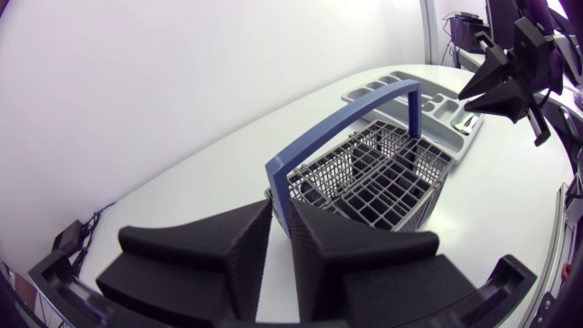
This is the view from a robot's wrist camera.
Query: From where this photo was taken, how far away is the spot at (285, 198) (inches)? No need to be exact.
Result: Looking through the camera, the spot at (285, 198) is about 7 inches away.
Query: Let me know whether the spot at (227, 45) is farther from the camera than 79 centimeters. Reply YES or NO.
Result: NO
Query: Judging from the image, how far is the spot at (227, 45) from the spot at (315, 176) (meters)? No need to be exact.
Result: distance from the spot at (227, 45) to the spot at (315, 176) is roughly 0.51 meters
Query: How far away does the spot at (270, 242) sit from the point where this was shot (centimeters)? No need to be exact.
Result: In this image, the depth of the spot at (270, 242) is roughly 33 centimeters.
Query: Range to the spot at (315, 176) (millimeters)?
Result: From the viewpoint of this photo, the spot at (315, 176) is 257 millimeters away.
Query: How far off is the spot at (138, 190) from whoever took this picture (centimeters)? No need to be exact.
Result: Along the camera's viewing axis, the spot at (138, 190) is 57 centimeters out.
